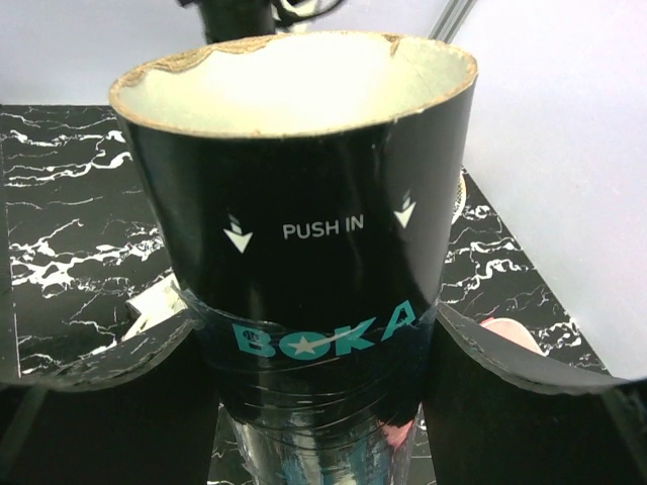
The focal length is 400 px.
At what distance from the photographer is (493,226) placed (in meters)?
0.686

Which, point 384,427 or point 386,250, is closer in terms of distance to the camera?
point 386,250

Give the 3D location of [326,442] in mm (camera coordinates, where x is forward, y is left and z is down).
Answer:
(98, 0, 49)

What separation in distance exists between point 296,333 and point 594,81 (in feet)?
2.102

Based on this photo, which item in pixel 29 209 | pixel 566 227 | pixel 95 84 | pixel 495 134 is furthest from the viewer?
pixel 495 134

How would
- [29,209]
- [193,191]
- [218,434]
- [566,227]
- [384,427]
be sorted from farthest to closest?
[566,227], [29,209], [384,427], [218,434], [193,191]

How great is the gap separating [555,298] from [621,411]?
27.57 inches

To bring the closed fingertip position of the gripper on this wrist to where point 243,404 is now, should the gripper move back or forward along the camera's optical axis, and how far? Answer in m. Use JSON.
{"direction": "back", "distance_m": 0.054}

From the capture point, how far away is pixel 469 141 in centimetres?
73.6

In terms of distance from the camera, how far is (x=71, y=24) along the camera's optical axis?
1.578 ft

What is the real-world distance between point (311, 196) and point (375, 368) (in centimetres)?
4.7

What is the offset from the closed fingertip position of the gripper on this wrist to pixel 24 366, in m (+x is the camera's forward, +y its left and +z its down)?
(0.197, 0.266, 0.086)

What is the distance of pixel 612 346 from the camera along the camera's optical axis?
1.905 feet

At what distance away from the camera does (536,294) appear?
627 mm

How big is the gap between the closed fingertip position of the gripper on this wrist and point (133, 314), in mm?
309

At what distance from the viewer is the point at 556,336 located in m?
0.591

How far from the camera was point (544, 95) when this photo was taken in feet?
1.964

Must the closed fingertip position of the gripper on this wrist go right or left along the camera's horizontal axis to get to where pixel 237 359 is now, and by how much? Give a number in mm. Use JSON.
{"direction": "left", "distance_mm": 18}

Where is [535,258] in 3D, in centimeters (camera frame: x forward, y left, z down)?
(66.4, -35.1, 1.9)

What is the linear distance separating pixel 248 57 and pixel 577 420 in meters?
0.095

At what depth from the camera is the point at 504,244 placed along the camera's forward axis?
2.197 feet

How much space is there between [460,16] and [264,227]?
778mm

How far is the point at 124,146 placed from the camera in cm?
51.3

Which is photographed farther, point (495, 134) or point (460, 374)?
point (495, 134)

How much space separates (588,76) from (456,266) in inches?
12.56

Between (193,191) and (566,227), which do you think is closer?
(193,191)

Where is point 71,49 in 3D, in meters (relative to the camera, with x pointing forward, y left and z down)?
(0.502, 0.329, -0.254)
